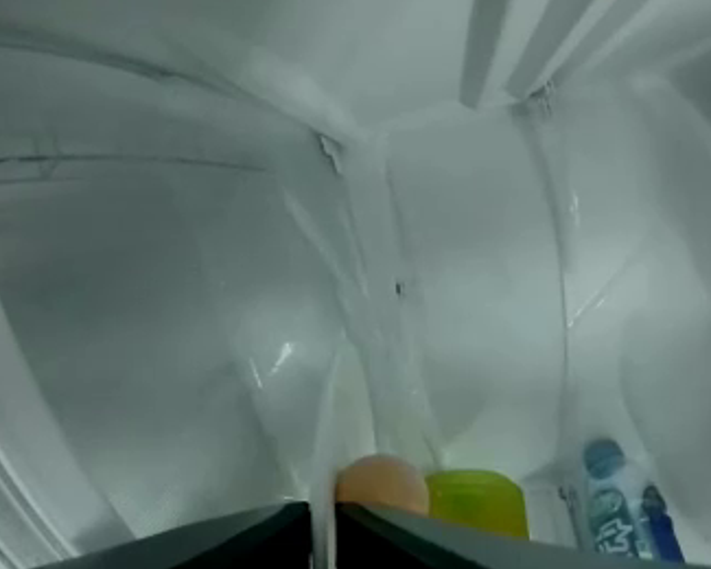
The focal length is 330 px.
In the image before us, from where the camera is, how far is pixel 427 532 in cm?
6.9

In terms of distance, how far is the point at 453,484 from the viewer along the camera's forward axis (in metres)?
0.251

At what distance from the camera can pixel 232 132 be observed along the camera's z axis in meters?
0.154

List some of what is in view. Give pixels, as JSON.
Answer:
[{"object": "egg", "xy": [381, 486]}]

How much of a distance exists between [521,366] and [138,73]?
33.6cm

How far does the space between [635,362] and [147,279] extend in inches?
15.17

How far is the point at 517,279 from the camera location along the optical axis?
0.275m

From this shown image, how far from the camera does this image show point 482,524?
20.4cm

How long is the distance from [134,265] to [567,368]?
342 mm

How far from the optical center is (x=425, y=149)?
267 mm

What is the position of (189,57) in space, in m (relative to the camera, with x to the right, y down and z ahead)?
(-0.054, -0.079, 0.097)

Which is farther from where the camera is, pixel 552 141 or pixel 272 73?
pixel 552 141

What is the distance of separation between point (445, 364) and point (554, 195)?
17.8 centimetres

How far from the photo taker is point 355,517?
8.1cm

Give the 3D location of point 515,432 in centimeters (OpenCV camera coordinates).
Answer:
(17.0, 14.8, 30.5)

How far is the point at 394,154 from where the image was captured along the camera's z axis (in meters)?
0.273

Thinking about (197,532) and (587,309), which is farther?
(587,309)

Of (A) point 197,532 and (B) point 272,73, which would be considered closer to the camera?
(A) point 197,532
